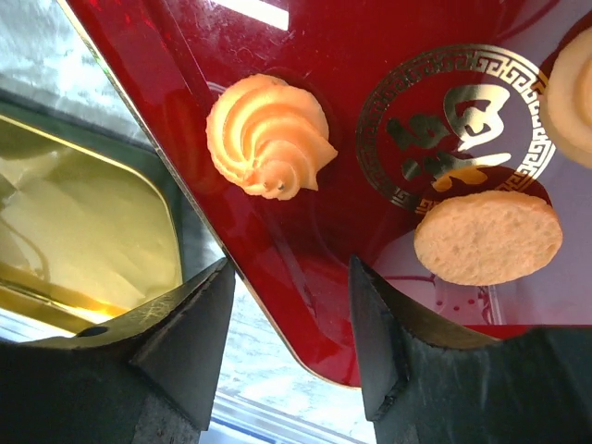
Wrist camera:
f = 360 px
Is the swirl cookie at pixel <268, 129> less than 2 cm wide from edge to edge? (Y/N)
N
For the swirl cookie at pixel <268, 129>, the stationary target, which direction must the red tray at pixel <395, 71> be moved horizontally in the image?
Left
